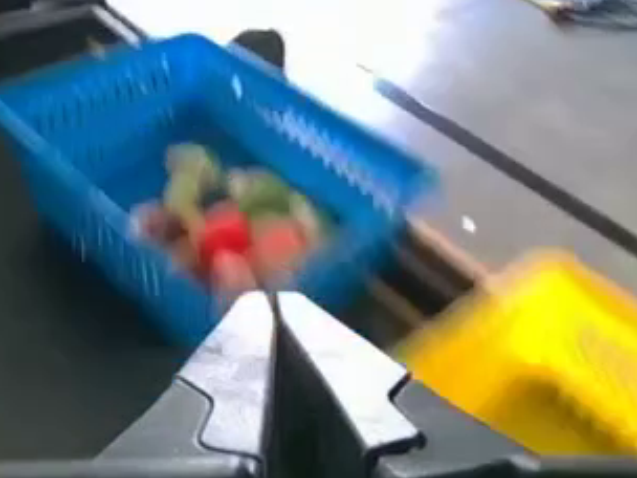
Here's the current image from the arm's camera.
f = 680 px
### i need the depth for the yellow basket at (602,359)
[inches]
9.1 inches

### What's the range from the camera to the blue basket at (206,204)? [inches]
11.5 inches

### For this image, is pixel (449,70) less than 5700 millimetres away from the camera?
yes

